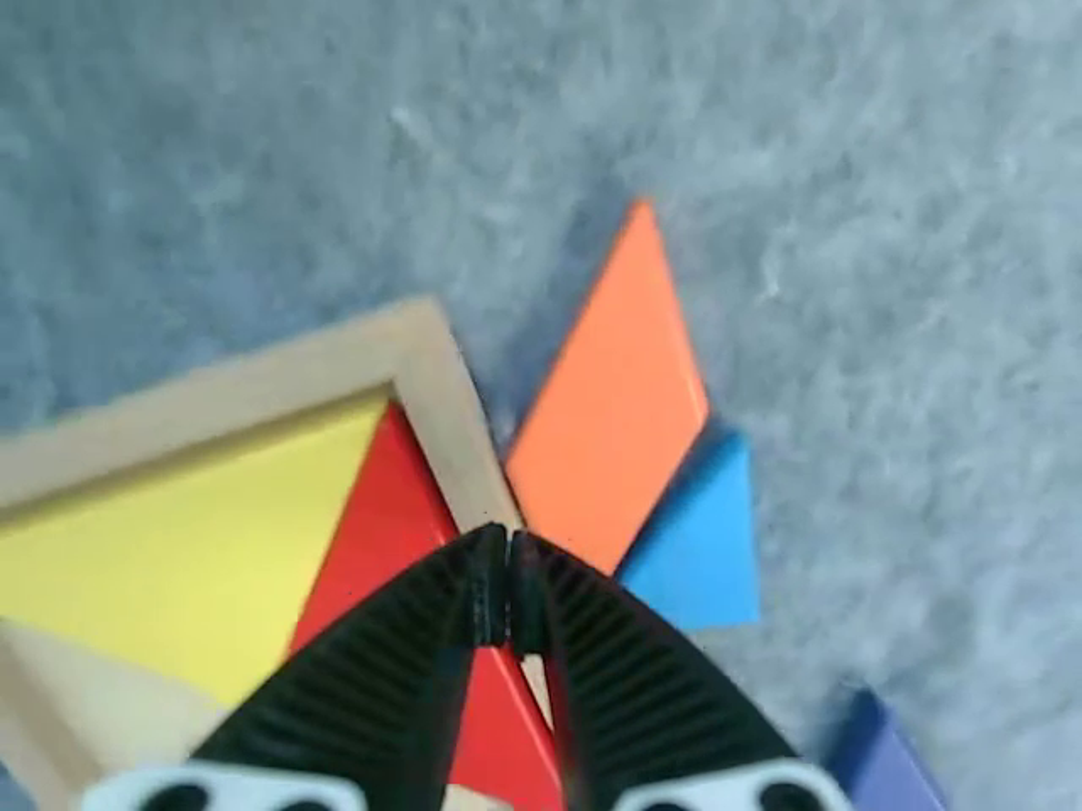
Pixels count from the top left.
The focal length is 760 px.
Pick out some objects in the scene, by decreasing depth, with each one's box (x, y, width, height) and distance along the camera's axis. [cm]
- purple block: [827, 689, 120, 122], 14.8 cm
- red triangle block: [451, 649, 114, 162], 14.7 cm
- yellow triangle block: [0, 395, 385, 311], 13.4 cm
- blue triangle block: [617, 433, 142, 199], 13.1 cm
- wooden puzzle tray: [0, 299, 521, 509], 13.1 cm
- orange parallelogram block: [291, 402, 272, 409], 12.9 cm
- red triangle block: [289, 402, 167, 252], 12.9 cm
- orange parallelogram block: [505, 201, 203, 373], 12.0 cm

